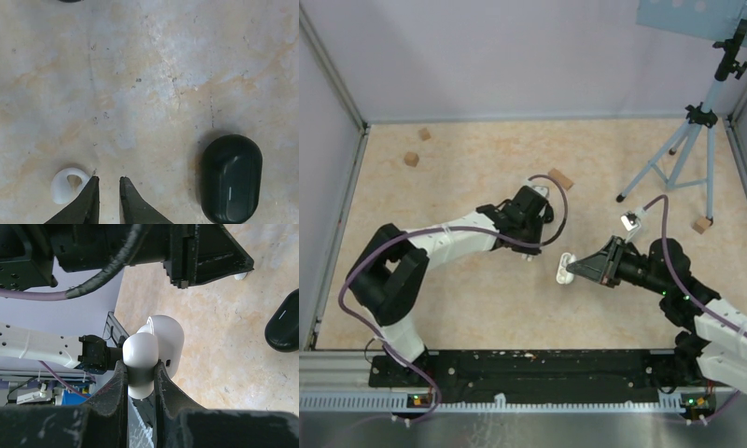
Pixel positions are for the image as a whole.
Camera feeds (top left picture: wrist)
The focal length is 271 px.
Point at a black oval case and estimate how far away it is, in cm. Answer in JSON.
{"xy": [230, 179], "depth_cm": 16.8}
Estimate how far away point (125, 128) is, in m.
0.169
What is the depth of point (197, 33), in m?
0.155
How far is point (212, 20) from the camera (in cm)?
15.4
